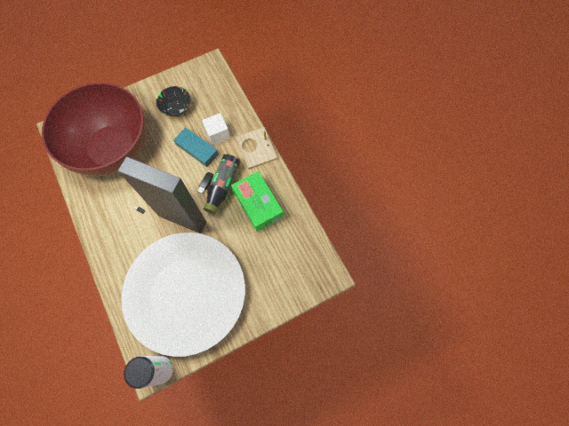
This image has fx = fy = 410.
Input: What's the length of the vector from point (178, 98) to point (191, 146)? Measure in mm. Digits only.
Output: 156
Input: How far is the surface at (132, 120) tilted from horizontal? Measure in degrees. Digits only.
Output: 46
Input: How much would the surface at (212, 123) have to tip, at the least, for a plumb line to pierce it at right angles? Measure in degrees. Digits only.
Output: 0
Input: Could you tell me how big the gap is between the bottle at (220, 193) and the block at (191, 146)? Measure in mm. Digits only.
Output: 22
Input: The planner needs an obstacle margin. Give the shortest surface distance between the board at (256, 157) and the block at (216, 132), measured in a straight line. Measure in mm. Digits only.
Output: 14
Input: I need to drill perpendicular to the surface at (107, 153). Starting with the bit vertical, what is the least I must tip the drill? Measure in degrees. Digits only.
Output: 0
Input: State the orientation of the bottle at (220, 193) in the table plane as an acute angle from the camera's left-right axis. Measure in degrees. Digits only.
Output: 71
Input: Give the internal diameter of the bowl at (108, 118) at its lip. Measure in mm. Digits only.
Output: 214
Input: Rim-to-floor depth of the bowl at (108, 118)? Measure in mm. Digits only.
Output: 94
